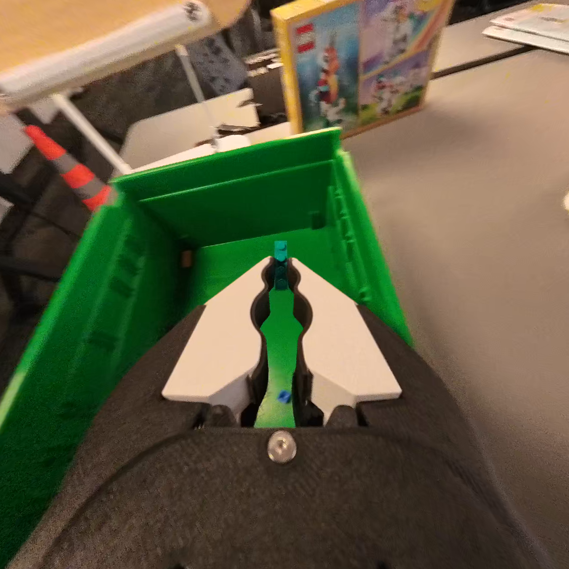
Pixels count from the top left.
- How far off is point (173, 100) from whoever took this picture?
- 2.430 m
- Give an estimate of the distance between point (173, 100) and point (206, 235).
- 2.991 m
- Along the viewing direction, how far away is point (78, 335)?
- 0.168 m
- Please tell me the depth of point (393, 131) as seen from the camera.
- 0.343 m
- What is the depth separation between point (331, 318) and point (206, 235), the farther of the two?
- 0.195 m
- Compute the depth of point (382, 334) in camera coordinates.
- 0.083 m
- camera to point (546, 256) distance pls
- 0.215 m
